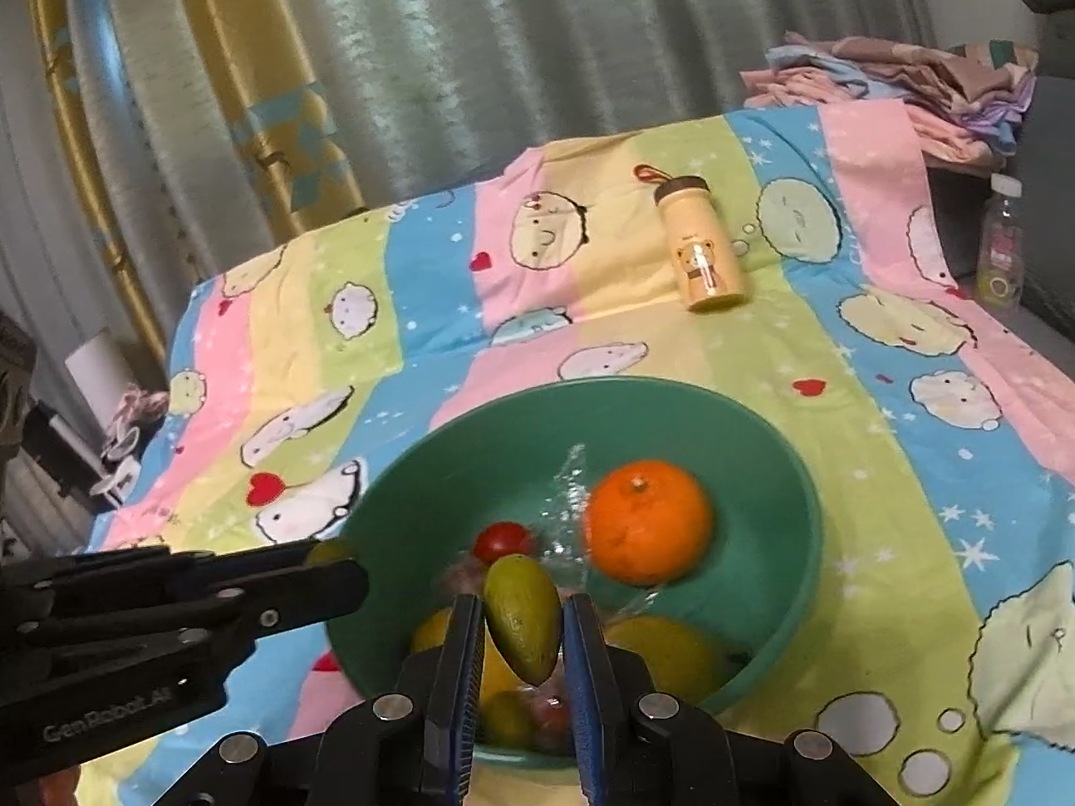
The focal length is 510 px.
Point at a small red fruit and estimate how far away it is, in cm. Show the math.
Location: (504, 537)
Edge pixels: (473, 548), (532, 533)
Size in pixels = √((532 − 473)² + (548 − 533)²) = 61 px
Actual size ≈ 3.4 cm
Distance = focal length × actual size ÷ size in pixels = 510 × 3.4 ÷ 61 = 28.4 cm
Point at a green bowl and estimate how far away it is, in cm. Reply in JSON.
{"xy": [490, 465], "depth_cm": 29.2}
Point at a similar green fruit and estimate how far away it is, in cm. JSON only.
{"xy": [522, 604], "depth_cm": 11.4}
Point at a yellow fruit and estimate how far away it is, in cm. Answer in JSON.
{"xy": [684, 661], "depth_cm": 16.6}
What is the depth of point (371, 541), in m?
0.24
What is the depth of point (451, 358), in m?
0.59
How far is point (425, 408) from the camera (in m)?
0.51
